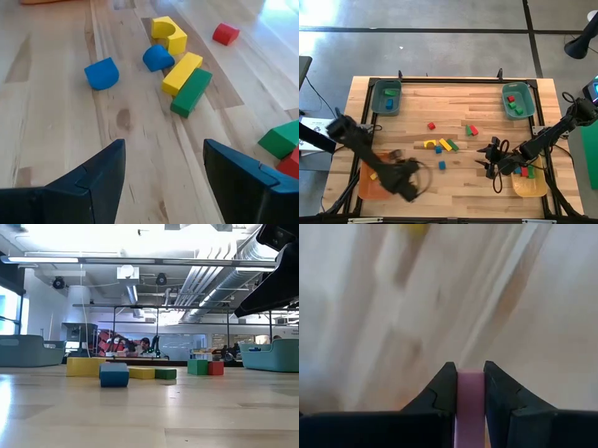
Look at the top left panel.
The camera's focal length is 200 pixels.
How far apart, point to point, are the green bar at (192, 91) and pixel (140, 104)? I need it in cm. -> Approximately 6.5 cm.
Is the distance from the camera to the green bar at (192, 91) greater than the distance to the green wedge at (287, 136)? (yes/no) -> Yes.
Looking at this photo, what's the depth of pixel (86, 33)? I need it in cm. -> Approximately 34.0 cm.
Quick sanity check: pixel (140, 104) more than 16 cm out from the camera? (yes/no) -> Yes.
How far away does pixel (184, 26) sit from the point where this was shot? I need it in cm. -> Approximately 36.3 cm.
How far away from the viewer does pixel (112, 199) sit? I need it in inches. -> Approximately 3.2 in.
